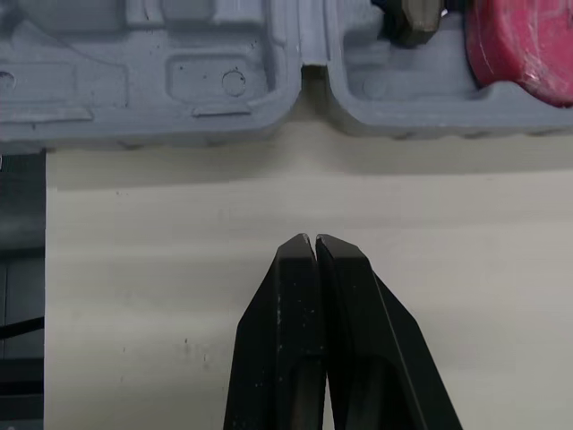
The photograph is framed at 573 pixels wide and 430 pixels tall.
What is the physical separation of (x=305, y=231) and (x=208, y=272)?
0.03m

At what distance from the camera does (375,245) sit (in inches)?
4.55

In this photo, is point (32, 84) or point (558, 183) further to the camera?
point (558, 183)

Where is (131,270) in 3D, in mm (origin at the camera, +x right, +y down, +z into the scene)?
(-48, 16, 109)

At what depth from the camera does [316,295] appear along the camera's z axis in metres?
0.07

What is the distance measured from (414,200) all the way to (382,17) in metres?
0.06

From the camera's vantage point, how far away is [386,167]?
0.12 meters

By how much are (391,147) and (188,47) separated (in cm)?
7.3

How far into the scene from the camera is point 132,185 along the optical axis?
111 millimetres

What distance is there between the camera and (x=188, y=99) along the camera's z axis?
0.11m

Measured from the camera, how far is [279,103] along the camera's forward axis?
94 millimetres

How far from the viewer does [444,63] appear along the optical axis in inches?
4.65

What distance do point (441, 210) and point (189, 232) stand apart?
8.5 centimetres

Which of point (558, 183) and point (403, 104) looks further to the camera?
point (558, 183)

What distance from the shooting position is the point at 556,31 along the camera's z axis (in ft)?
0.33

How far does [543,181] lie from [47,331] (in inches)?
6.83

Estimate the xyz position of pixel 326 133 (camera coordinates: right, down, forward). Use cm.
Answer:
(1.4, -2.8, 11.7)

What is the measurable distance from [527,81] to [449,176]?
3.5 centimetres

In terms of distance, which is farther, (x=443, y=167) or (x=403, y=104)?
(x=443, y=167)

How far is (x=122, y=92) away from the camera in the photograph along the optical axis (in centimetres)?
10.5

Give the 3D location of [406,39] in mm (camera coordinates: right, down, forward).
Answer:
(39, -57, 110)
